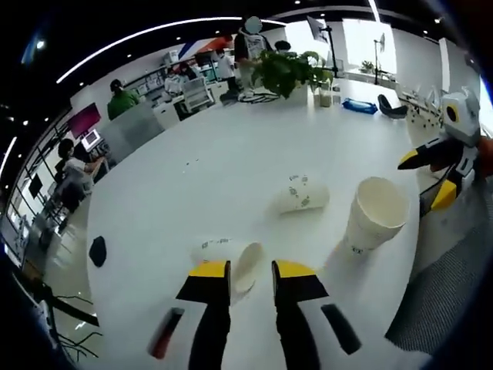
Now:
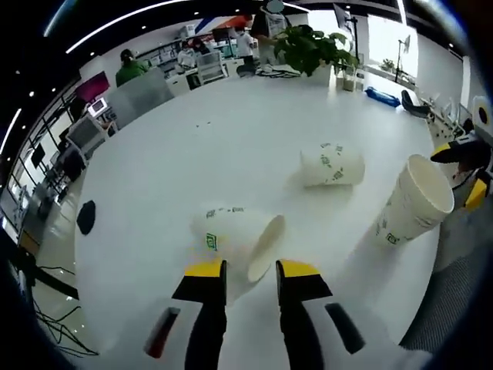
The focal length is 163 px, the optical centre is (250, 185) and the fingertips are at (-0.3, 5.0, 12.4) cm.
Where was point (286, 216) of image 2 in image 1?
[263, 243]
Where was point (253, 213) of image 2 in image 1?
[236, 242]
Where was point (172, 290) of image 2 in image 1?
[175, 292]
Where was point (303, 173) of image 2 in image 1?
[276, 203]
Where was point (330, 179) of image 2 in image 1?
[299, 206]
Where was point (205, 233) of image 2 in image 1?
[202, 260]
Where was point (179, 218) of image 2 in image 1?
[178, 249]
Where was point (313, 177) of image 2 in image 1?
[285, 206]
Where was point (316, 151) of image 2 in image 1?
[286, 183]
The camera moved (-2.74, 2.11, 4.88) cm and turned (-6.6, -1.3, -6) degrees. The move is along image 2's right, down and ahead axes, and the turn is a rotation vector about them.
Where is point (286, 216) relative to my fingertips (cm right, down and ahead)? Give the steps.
Same point in image 1: (263, 243)
Lens distortion: small
With the camera's turn undone = (263, 243) rotated by (6.6, 1.3, 6) degrees = (261, 224)
Shift in x = 261 − 286 = -25 px
Pixels from centre = 261 − 250 = 11 px
Depth = (focal length × move right − pixels from centre × move ahead) ÷ shift = (163 × (-2.74) − 11 × 4.88) ÷ (-25) = (-446.62 − 53.68) ÷ (-25) = -500.3 ÷ (-25) = 20.0 cm
Right of the camera ≈ 4.6 cm
Down from the camera ≈ 4.0 cm
From the fingertips = (right, down, depth) − fingertips = (4.6, 4.0, 20.0) − (-0.3, 5.0, 12.4) = (4.9, -1.0, 7.6) cm
Is that point where the fingertips would close? no
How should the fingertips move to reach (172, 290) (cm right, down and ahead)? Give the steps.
Same point in image 1: (175, 292)
Lens distortion: too large to triangulate
Depth by eye ≈ 15.7 cm
Right of the camera ≈ -9.9 cm
Down from the camera ≈ 13.3 cm
From the fingertips = (right, down, depth) − fingertips = (-9.9, 13.3, 15.7) − (-0.3, 5.0, 12.4) = (-9.6, 8.3, 3.3) cm
Is that point where the fingertips would close? no
